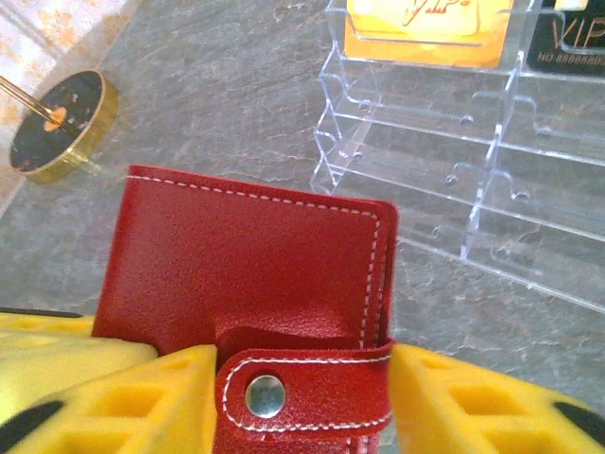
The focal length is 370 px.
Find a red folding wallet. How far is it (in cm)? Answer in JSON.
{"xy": [271, 274], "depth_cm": 9.3}
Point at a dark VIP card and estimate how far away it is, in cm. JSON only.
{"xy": [580, 30], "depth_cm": 14.9}
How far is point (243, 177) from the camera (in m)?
0.307
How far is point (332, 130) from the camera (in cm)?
29.0
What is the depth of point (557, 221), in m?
0.200
